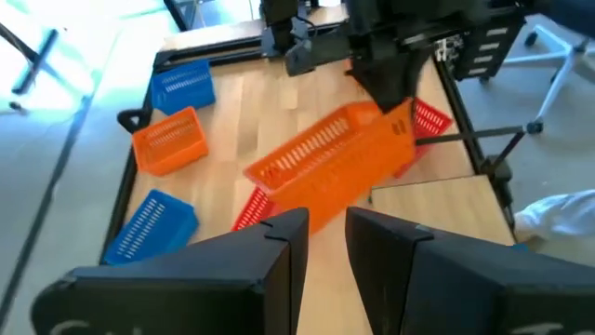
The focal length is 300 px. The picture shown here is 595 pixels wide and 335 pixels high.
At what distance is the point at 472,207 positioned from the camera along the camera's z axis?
0.490 m

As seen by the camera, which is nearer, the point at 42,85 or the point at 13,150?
the point at 13,150

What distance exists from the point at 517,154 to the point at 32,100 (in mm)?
3220

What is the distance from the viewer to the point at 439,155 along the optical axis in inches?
23.39

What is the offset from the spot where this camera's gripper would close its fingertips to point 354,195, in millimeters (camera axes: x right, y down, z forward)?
(39, 4, 160)

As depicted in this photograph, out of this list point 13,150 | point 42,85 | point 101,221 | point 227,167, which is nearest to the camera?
point 227,167

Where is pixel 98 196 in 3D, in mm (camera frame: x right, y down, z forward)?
(-1172, 153, 1731)

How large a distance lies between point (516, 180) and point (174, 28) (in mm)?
2601

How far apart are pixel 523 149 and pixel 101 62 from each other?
291.1 centimetres

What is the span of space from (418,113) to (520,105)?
1.239 meters

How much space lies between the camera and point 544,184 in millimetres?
1242

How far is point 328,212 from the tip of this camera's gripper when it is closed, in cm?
15.4

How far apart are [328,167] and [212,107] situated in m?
0.597

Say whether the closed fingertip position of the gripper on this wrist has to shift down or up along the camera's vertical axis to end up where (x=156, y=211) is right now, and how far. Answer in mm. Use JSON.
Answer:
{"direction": "down", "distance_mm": 66}

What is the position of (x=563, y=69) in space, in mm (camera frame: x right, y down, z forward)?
(1272, -487, 1435)

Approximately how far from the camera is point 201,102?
76.5 centimetres

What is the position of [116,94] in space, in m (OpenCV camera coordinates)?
(-1.332, -0.551, 2.168)

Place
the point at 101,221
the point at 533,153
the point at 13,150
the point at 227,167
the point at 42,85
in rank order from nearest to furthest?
the point at 227,167 → the point at 533,153 → the point at 101,221 → the point at 13,150 → the point at 42,85

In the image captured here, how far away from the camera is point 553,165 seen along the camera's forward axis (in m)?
1.275

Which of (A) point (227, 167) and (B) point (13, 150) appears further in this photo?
(B) point (13, 150)

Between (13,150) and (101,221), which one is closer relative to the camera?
(101,221)

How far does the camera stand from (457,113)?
0.636 m

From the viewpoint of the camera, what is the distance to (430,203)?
0.506 metres

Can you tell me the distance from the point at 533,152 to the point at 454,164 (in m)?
1.052

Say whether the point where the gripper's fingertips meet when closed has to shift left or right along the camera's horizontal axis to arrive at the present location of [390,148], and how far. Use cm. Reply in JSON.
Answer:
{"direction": "right", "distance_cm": 7.2}

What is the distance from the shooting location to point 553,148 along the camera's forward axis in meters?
1.314

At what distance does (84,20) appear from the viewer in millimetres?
2681
